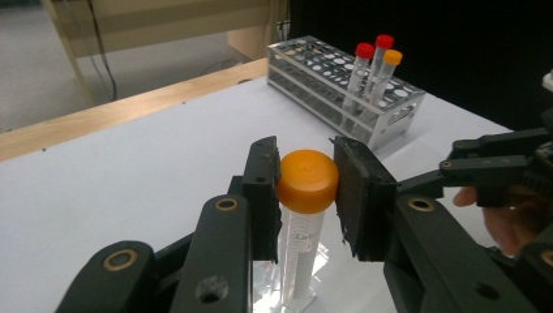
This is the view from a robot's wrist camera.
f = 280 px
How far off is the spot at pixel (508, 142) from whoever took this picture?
Approx. 196 mm
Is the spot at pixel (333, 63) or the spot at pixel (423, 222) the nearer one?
The spot at pixel (423, 222)
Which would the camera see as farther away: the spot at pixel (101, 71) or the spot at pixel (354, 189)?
The spot at pixel (101, 71)
